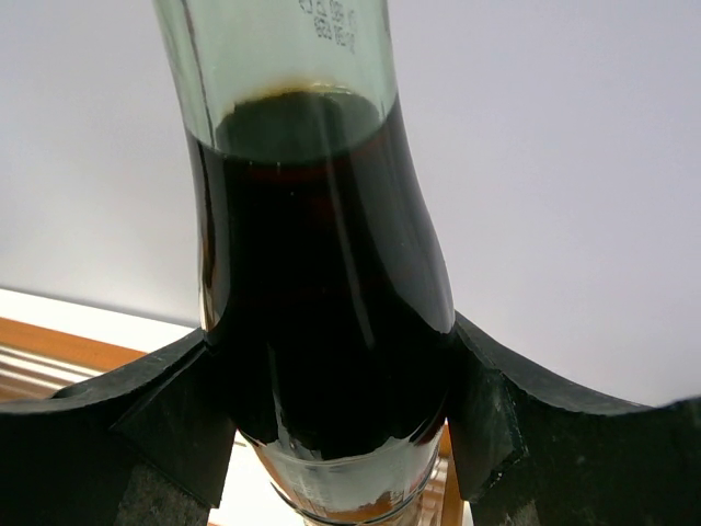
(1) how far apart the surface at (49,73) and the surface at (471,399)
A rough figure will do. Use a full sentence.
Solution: Measured point to point, the surface at (49,73) and the surface at (471,399) are 0.41 metres apart.
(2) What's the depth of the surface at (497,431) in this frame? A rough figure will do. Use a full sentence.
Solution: The estimated depth of the surface at (497,431) from the camera is 0.08 metres.
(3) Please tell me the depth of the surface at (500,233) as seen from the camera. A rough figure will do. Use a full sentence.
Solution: From the lens, the surface at (500,233) is about 0.36 metres away.
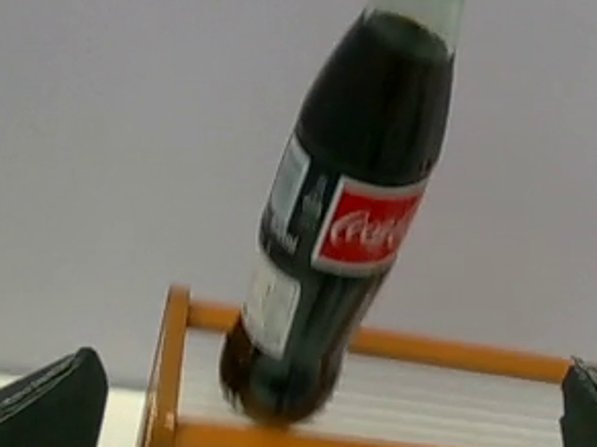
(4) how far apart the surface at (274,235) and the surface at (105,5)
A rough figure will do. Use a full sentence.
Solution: Measured point to point, the surface at (274,235) and the surface at (105,5) are 0.25 metres apart.
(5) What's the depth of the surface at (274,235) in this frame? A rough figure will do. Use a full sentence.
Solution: The estimated depth of the surface at (274,235) from the camera is 0.36 metres.
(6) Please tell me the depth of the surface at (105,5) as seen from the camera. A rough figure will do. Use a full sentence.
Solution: From the lens, the surface at (105,5) is about 0.53 metres away.
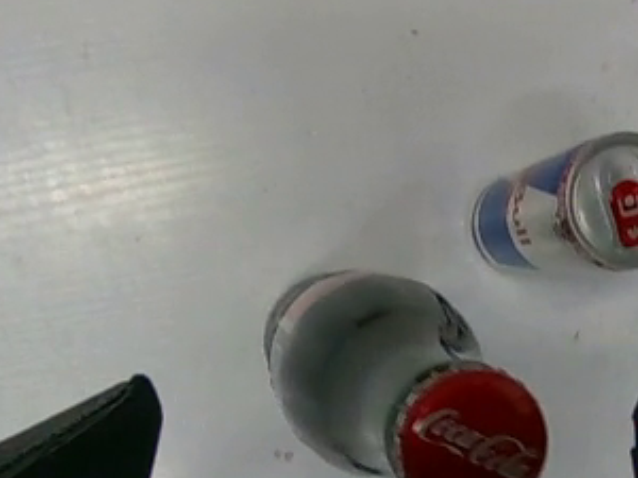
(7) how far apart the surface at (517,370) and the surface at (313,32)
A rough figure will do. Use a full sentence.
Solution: Measured point to point, the surface at (517,370) and the surface at (313,32) are 0.20 metres apart.
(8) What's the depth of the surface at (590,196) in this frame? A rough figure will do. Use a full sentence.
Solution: The estimated depth of the surface at (590,196) from the camera is 0.30 metres.
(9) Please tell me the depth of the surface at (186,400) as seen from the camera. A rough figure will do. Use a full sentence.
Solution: From the lens, the surface at (186,400) is about 0.41 metres away.
